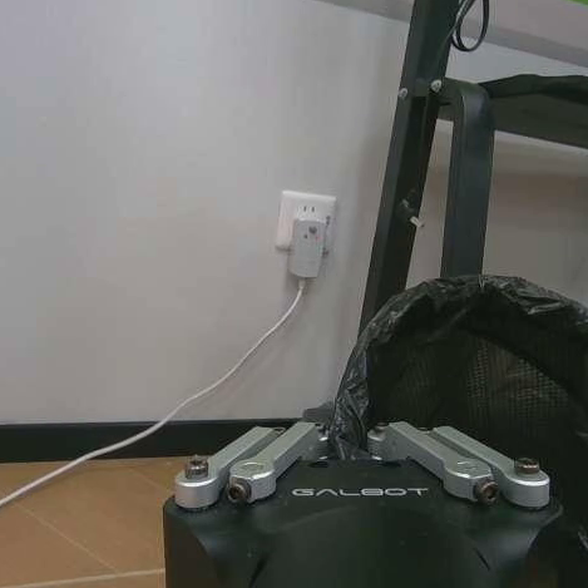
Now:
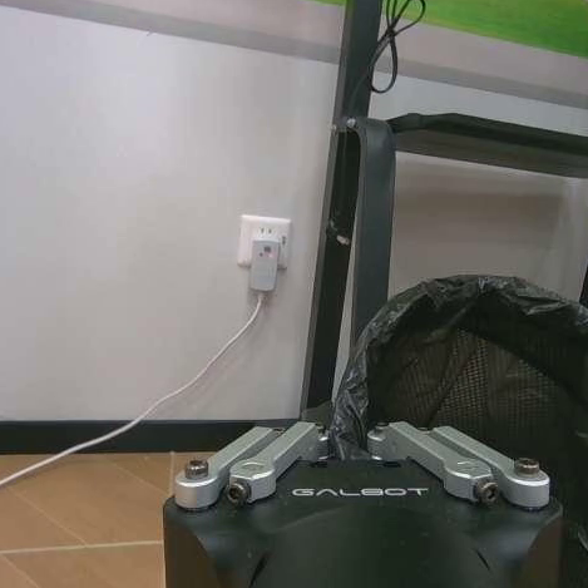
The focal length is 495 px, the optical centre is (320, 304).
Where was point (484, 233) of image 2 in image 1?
[537, 217]
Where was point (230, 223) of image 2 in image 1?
[269, 202]
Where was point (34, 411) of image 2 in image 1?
[41, 414]
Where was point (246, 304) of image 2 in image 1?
[283, 292]
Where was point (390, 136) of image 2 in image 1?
[487, 101]
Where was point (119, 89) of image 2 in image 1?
[148, 38]
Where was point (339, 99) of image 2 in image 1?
[411, 59]
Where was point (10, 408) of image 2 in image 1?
[13, 410]
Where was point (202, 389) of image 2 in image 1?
[232, 386]
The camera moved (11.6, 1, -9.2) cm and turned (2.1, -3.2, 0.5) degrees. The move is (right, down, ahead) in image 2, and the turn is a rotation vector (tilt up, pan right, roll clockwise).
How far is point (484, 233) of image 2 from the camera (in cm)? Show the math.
Match in image 1: (537, 217)
Lens distortion: small
Without the rotation = (537, 217) rotated by (-2.1, 3.2, -0.5) degrees = (569, 231)
Disparity in x = 569 - 484 = 85 px
Pixels from centre = 569 - 320 = 249 px
Depth = (focal length × move right - pixels from centre × move ahead) / disparity = (495 × 11.6 - 249 × (-9.2)) / 85 = (5742 - (-2290.8)) / 85 = 8032.8 / 85 = 94.5 cm
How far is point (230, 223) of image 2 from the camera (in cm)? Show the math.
Match in image 1: (269, 202)
Lens distortion: small
Without the rotation = (269, 202) rotated by (-2.1, 3.2, -0.5) degrees = (296, 221)
Disparity in x = 296 - 230 = 66 px
Pixels from centre = 296 - 320 = -24 px
Depth = (focal length × move right - pixels from centre × move ahead) / disparity = (495 × 11.6 - (-24) × (-9.2)) / 66 = (5742 - 220.8) / 66 = 5521.2 / 66 = 83.7 cm
